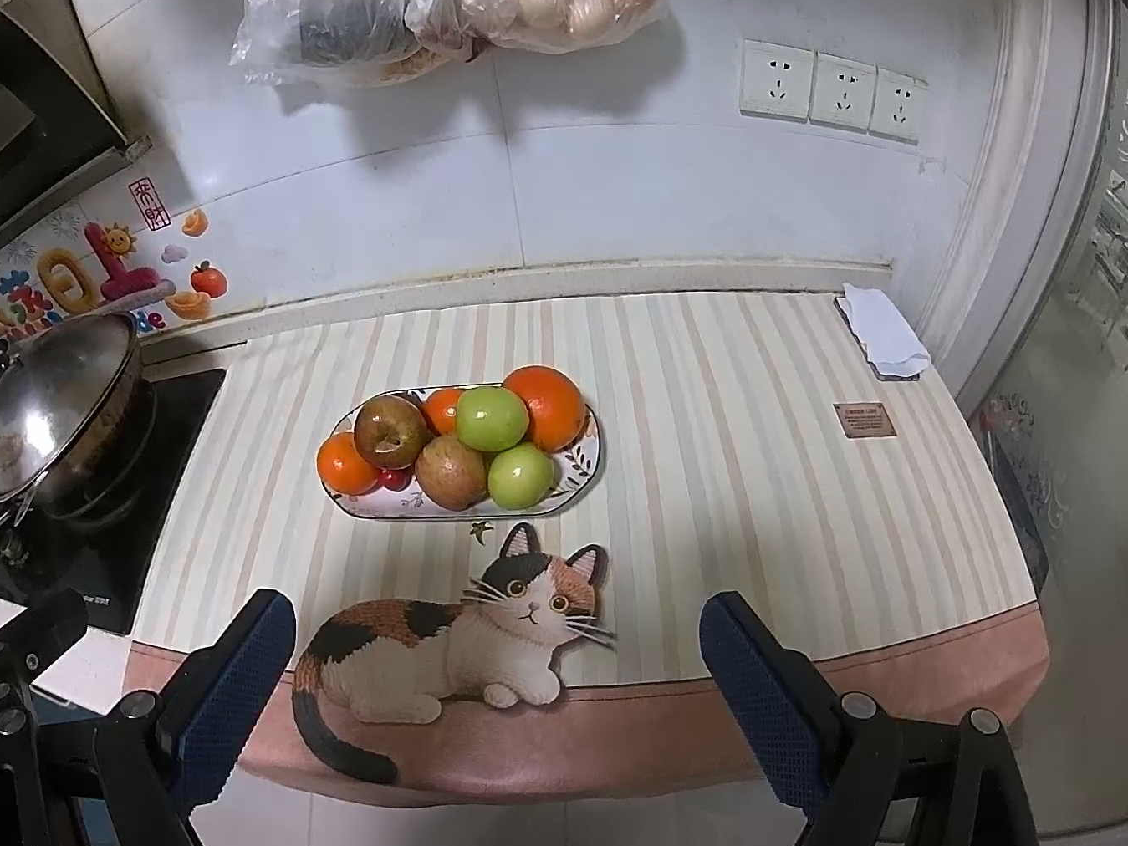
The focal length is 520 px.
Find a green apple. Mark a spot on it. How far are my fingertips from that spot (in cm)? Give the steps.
Where the fingertips would meet: at (499, 592), depth ≈ 12.9 cm
Green apple: at (492, 415), depth ≈ 42.3 cm
Forward = object depth − fingertip depth = 42.3 − 12.9 = 29.4 cm
Right of the fingertips ≈ -0.4 cm
Down from the fingertips ≈ -6.4 cm
Total distance = √(forward² + right² + down²) = √(29.4² + (-0.4)² + (-6.4)²) = 30.1 cm
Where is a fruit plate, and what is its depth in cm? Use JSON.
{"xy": [580, 461], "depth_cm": 47.8}
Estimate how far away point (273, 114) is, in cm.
45.0
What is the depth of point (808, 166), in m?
0.472
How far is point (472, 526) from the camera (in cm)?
47.4
